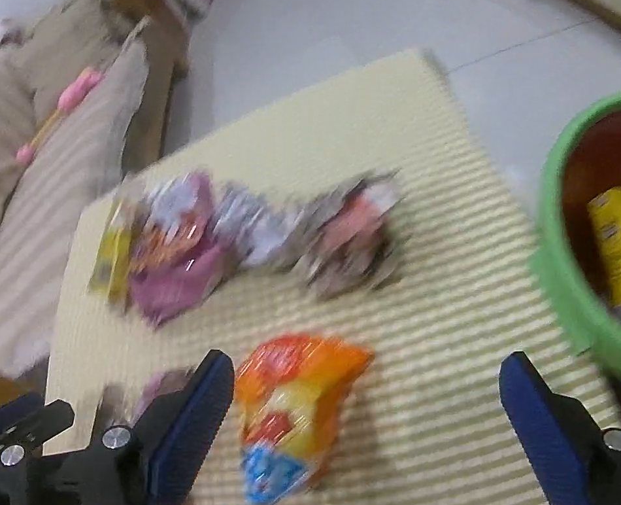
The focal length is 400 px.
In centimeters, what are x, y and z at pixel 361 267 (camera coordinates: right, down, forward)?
(3.3, 1.0, 25.7)

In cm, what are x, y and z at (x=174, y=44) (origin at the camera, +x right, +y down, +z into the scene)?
(-74.5, -107.7, 182.9)

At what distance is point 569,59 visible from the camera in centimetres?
86.5

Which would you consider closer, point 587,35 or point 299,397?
point 299,397

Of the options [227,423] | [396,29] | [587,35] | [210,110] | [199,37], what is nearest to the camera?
[227,423]

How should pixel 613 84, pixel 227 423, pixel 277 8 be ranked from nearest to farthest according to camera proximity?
pixel 227 423 < pixel 613 84 < pixel 277 8

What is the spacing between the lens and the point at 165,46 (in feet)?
5.371

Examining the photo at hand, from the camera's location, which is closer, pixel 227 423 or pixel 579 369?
pixel 579 369

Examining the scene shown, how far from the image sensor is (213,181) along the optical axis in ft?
1.405

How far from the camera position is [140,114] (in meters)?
1.134

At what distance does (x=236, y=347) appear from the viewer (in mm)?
307

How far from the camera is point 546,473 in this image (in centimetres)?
7.1

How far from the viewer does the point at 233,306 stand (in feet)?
1.076

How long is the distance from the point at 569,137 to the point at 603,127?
0.045 m

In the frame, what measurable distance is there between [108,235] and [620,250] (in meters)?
0.469

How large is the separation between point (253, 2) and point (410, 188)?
7.773 feet

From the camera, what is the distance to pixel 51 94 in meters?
1.269

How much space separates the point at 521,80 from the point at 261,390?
1.041m

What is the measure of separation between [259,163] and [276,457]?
0.300m

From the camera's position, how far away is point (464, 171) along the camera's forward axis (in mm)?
297

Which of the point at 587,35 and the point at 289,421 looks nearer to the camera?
the point at 289,421

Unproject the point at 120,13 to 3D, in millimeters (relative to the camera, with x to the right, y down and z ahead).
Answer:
(-906, -1067, 1450)

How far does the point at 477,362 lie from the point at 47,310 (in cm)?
67.8
